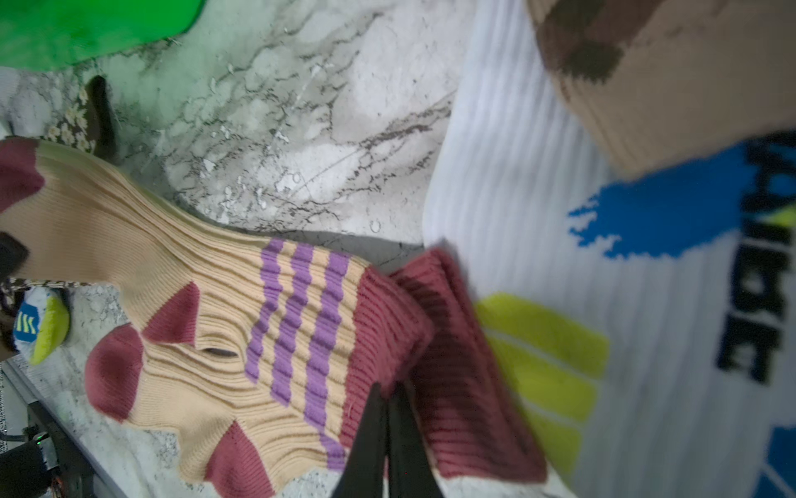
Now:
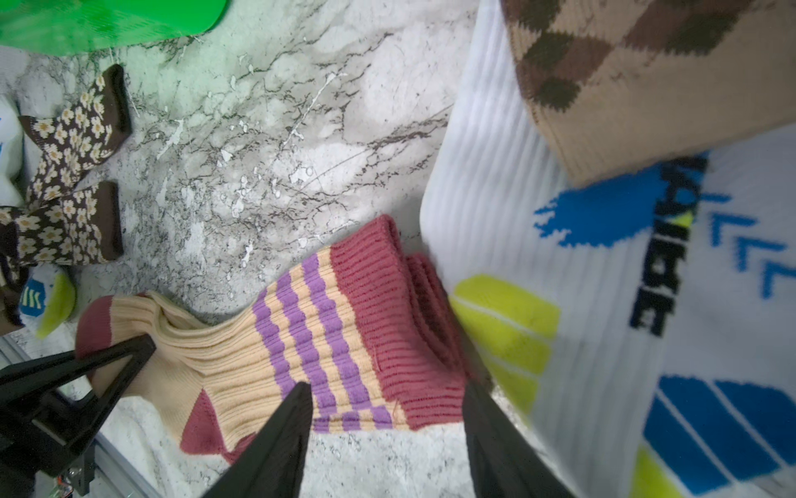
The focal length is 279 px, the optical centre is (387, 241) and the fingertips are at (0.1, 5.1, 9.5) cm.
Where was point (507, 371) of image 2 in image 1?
[538, 416]
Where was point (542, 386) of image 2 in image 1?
[587, 438]
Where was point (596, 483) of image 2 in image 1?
out of view
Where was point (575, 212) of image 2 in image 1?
[625, 212]
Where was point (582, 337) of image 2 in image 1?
[645, 379]
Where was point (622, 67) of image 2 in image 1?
[681, 18]
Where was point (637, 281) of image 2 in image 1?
[722, 304]
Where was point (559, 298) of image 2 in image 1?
[608, 326]
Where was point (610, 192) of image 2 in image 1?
[671, 179]
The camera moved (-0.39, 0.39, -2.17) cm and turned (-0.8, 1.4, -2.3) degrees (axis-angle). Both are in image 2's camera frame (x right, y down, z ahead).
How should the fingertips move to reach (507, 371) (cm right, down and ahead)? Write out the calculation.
Same point in image 1: (538, 416)
Lens distortion: small
With the camera's turn undone = (538, 416) rotated by (0.8, -1.4, 2.3) degrees = (521, 414)
Shift in y = 414 − 371 = 43 px
Pixels from centre = 414 − 241 = 173 px
Depth = (focal length × move down − pixels from centre × move ahead) / shift = (279 × 0.39 − 173 × (-2.17)) / 43 = (108.81 − (-375.41)) / 43 = 484.22 / 43 = 11.3 cm
Right of the camera ≈ 4.9 cm
Down from the camera ≈ 4.9 cm
Offset = (right, down, depth) − fingertips = (4.9, 4.9, 11.3) − (0.1, 5.1, 9.5) = (4.8, -0.2, 1.8) cm
Would the fingertips close on that exact spot? no
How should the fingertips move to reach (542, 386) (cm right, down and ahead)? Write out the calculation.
Same point in image 1: (587, 438)
Lens distortion: small
With the camera's turn undone = (587, 438) rotated by (0.8, -1.4, 2.3) degrees = (567, 437)
Shift in y = 437 − 386 = 51 px
Pixels from centre = 437 − 241 = 196 px
Depth = (focal length × move down − pixels from centre × move ahead) / shift = (279 × 0.39 − 196 × (-2.17)) / 51 = (108.81 − (-425.32)) / 51 = 534.13 / 51 = 10.5 cm
Right of the camera ≈ 5.9 cm
Down from the camera ≈ 5.1 cm
Offset = (right, down, depth) − fingertips = (5.9, 5.1, 10.5) − (0.1, 5.1, 9.5) = (5.8, 0.0, 1.0) cm
Would the fingertips close on that exact spot? no
